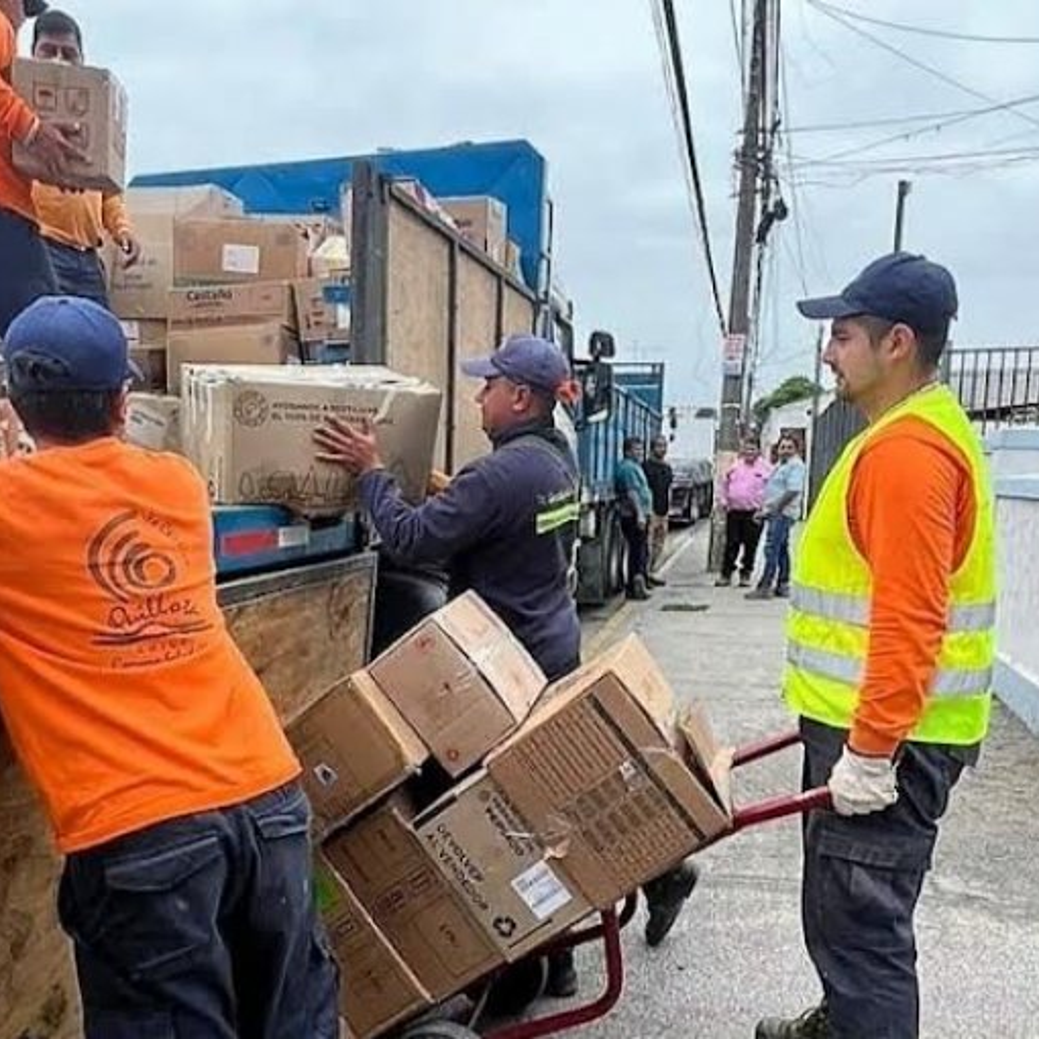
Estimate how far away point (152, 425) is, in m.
2.910
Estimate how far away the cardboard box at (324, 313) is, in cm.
399.1
